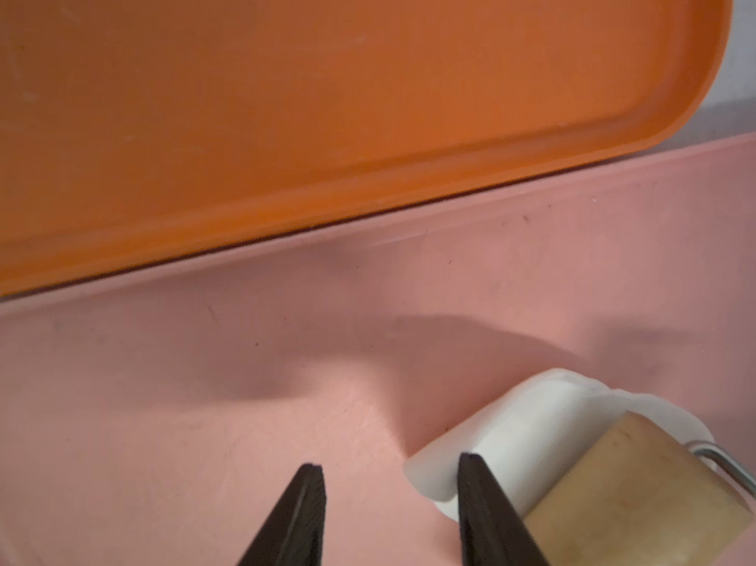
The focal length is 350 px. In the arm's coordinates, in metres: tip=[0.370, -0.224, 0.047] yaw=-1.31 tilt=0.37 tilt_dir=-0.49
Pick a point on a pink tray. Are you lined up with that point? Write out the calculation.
Pink tray: at (91, 428)
Where the gripper would land: (343, 408)
Error right in the image ≈ -0.077 m
Error up in the image ≈ 0.005 m, after correcting for the viewing angle (in raw pixels, the point is below the landing spot)
Image right, in the arm's axes = (cos(yaw), sin(yaw)) = (cos(-1.31), sin(-1.31)) = (0.258, -0.966)
Image up, in the arm's axes = (-sin(yaw), cos(yaw)) = (0.966, 0.258)
Move = error right · image right + error up · image up = -0.077 · (0.258, -0.966) + 0.005 · (0.966, 0.258) = (-0.015, 0.076) m
New position = tip + move = (0.370, -0.224) + (-0.015, 0.076) = (0.355, -0.148) m
Distance to move = √((-0.015)² + 0.076²) = 0.077 m
Lined up (within 0.02 m)? 0.077 ≥ 0.02, so no
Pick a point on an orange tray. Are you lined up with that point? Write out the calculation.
Orange tray: at (102, 120)
Where the gripper would land: (343, 408)
Error right in the image ≈ -0.062 m
Error up in the image ≈ 0.088 m
Image right, in the arm's axes = (cos(yaw), sin(yaw)) = (cos(-1.31), sin(-1.31)) = (0.258, -0.966)
Image up, in the arm's axes = (-sin(yaw), cos(yaw)) = (0.966, 0.258)
Move = error right · image right + error up · image up = -0.062 · (0.258, -0.966) + 0.088 · (0.966, 0.258) = (0.069, 0.083) m
New position = tip + move = (0.370, -0.224) + (0.069, 0.083) = (0.439, -0.141) m
Distance to move = √(0.069² + 0.083²) = 0.108 m
Lined up (within 0.02 m)? 0.108 ≥ 0.02, so no
